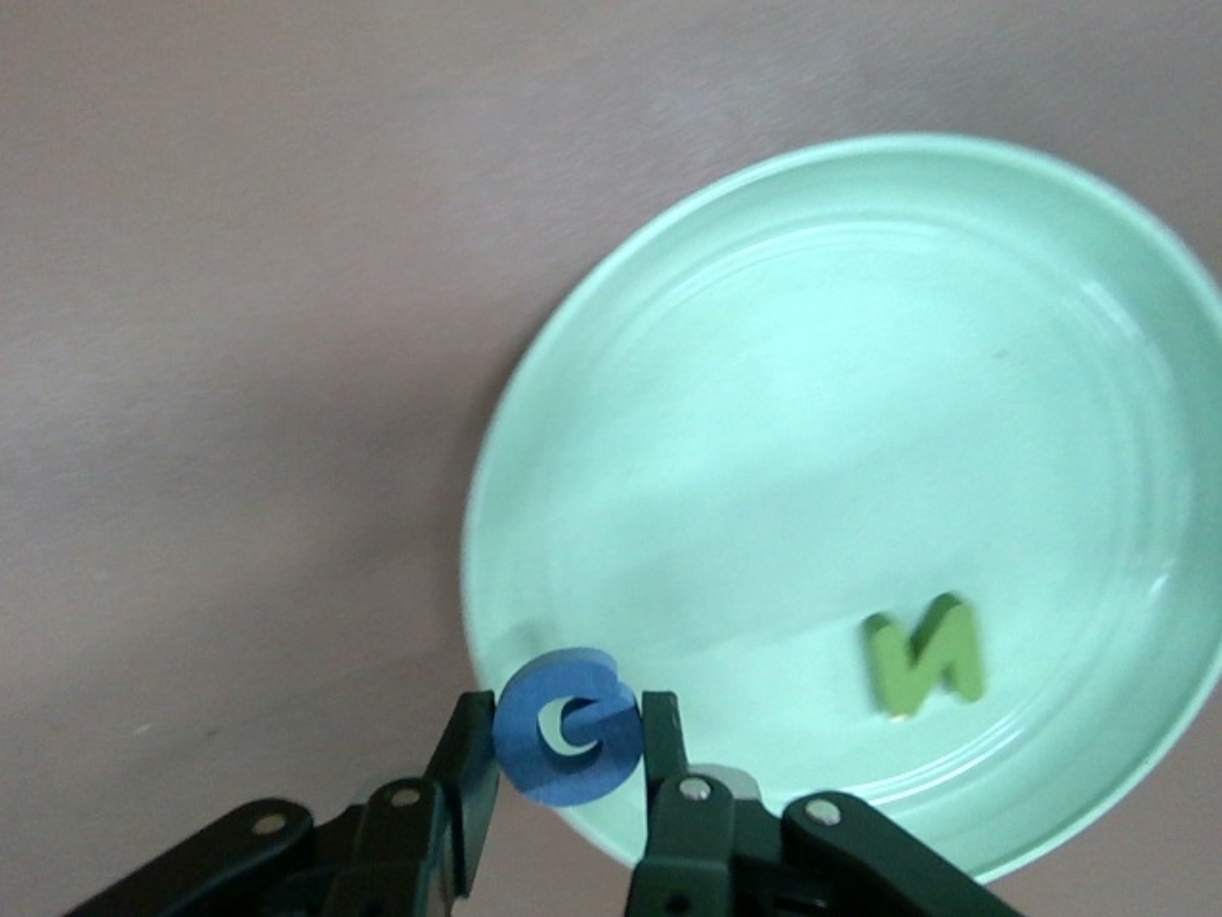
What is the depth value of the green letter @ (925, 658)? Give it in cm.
20
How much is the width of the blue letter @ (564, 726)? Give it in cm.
3
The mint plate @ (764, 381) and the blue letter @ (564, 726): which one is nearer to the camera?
blue letter
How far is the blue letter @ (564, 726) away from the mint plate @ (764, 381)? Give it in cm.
10
